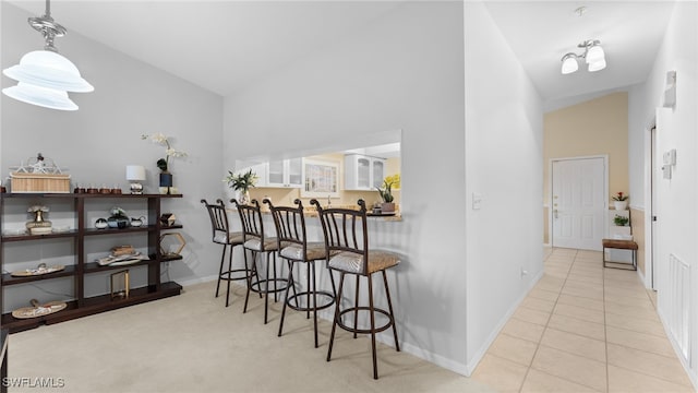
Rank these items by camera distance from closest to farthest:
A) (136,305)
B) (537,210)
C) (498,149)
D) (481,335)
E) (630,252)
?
(481,335)
(498,149)
(136,305)
(537,210)
(630,252)

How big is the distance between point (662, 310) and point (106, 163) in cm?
604

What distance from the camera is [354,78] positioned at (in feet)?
9.07

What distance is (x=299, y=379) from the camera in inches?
79.7

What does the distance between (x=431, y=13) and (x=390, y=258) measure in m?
1.83

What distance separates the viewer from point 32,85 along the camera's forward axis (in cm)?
202

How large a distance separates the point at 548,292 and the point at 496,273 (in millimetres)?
1615

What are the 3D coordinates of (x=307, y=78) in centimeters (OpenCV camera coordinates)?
(-45, -127, 325)

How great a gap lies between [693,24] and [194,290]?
527 centimetres

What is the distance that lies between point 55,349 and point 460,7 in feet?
13.3

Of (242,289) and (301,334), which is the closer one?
(301,334)

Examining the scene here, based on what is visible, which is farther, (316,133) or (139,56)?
(139,56)

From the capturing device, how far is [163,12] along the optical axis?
2873mm

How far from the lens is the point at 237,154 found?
14.1 ft

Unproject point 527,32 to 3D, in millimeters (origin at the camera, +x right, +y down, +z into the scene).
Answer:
(1632, -1502, 2762)

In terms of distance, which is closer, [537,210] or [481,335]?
[481,335]

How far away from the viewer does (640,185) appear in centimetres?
473

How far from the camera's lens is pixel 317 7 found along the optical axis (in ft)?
8.38

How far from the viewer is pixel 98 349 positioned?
2.42 metres

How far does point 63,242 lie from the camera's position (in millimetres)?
3322

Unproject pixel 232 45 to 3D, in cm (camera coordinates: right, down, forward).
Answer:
(-125, -163, 326)

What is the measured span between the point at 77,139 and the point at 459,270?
4.18 m

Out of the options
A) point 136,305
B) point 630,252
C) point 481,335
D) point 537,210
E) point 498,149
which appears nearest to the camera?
point 481,335
